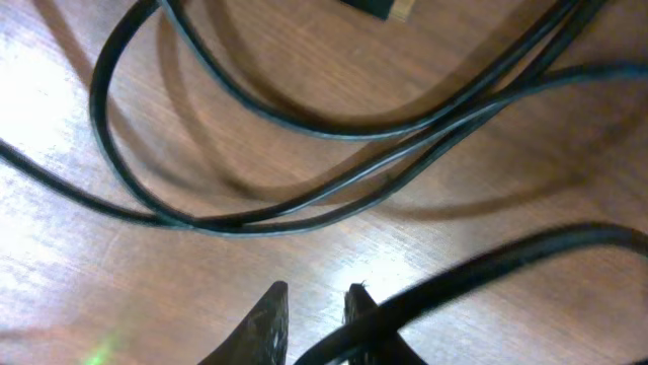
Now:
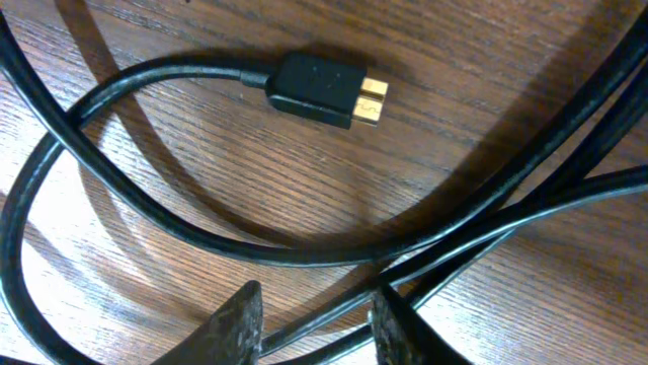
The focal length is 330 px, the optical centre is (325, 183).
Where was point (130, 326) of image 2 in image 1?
[169, 188]
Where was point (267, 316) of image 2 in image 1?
[288, 185]
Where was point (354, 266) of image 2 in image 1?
[366, 143]
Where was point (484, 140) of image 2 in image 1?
[473, 51]
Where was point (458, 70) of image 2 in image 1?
out of view
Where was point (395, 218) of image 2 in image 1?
[401, 107]
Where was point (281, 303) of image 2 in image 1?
[301, 174]
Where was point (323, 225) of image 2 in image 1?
[346, 108]
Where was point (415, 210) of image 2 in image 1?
[416, 102]
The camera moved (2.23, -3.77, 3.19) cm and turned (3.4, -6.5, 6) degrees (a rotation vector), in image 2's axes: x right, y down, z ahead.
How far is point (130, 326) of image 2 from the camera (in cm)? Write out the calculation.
Match in image 1: (169, 188)
Lens distortion: small
Without the rotation = (169, 188) rotated by (-3.4, 6.5, -6) degrees = (214, 221)
Disparity in y = 221 - 326 = -105 px
Pixels from centre = 221 - 183 = 38 px
Depth = (focal length · move down - pixels from centre · move ahead) / disparity = (330 · (-3.77) - 38 · 3.19) / (-105) = (-1244.1 - 121.22) / (-105) = -1365.32 / (-105) = 13.0 cm
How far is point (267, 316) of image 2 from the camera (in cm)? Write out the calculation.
Match in image 1: (288, 185)
Lens distortion: small
Without the rotation = (288, 185) rotated by (-3.4, 6.5, -6) degrees = (327, 206)
Disparity in y = 206 - 316 = -110 px
Pixels from centre = 206 - 183 = 23 px
Depth = (focal length · move down - pixels from centre · move ahead) / disparity = (330 · (-3.77) - 23 · 3.19) / (-110) = (-1244.1 - 73.37) / (-110) = -1317.47 / (-110) = 12.0 cm
